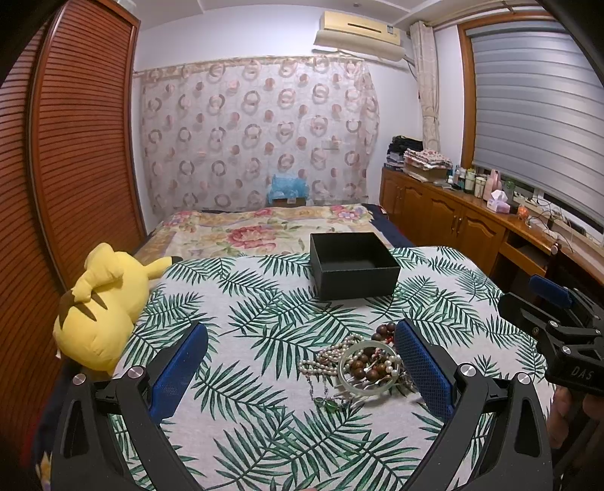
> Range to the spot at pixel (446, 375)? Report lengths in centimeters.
6.3cm
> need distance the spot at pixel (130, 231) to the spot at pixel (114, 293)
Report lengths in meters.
0.723m
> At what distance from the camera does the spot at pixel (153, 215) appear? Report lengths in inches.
79.8in
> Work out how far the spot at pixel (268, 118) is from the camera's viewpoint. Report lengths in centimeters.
183.1cm
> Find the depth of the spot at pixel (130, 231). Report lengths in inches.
40.5in
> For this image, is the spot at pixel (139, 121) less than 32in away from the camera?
No
